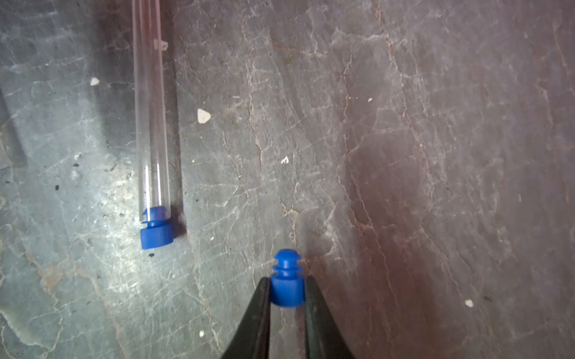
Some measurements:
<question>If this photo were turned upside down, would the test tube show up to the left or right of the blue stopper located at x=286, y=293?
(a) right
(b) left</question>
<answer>a</answer>
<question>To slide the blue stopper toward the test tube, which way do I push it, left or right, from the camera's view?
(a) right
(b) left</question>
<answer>b</answer>
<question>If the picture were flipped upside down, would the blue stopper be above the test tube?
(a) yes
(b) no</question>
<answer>a</answer>
